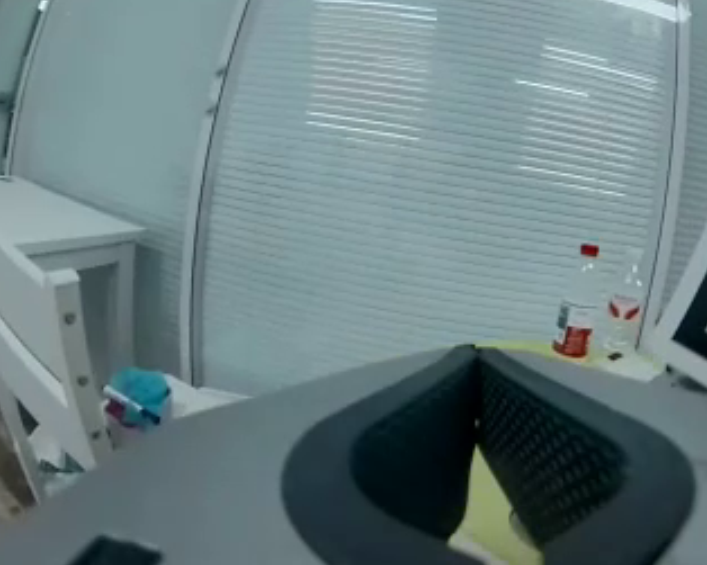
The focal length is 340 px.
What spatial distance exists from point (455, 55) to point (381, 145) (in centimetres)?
26.9

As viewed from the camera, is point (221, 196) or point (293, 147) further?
point (221, 196)

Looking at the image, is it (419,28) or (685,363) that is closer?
(685,363)

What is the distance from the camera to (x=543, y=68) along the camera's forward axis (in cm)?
55.1

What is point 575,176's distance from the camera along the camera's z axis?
1.958 ft

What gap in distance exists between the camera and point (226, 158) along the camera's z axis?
2.771 ft

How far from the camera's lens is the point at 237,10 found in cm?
72.1

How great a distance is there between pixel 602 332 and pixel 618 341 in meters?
0.034

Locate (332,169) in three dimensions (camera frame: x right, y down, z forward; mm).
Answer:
(-57, -251, 766)

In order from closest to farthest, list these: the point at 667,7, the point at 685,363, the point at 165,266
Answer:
1. the point at 685,363
2. the point at 667,7
3. the point at 165,266

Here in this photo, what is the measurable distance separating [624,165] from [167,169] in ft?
3.758

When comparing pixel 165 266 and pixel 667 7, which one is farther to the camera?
pixel 165 266

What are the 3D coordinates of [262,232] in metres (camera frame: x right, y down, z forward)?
(-0.225, -0.114, 0.862)

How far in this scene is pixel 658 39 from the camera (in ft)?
1.404

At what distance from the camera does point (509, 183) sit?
2.128 ft

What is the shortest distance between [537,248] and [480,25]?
0.535m

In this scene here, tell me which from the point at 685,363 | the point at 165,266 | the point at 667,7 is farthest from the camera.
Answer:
the point at 165,266

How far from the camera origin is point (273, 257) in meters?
0.869

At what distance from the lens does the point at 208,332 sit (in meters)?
0.998

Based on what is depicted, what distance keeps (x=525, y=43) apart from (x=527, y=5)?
0.103 meters

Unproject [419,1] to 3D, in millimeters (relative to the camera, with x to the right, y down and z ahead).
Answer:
(111, -637, 597)

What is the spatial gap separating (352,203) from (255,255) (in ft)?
0.937

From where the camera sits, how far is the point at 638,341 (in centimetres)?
62.2
